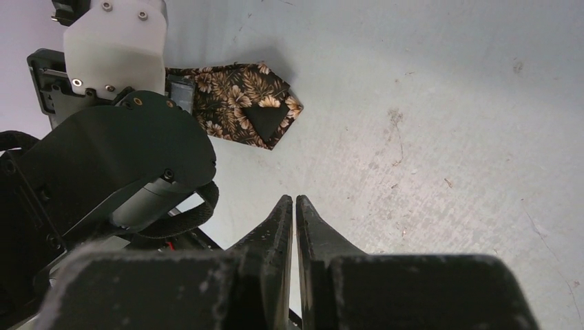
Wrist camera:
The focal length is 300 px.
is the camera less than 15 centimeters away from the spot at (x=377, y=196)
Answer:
no
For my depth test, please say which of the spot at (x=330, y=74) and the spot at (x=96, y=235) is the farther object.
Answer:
the spot at (x=330, y=74)
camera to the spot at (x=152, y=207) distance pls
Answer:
~14.3 centimeters
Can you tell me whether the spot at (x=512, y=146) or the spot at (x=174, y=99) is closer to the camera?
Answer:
the spot at (x=512, y=146)
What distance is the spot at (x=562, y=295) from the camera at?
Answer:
~17.9 centimeters
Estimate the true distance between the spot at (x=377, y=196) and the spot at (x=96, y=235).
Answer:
~18.4 centimeters
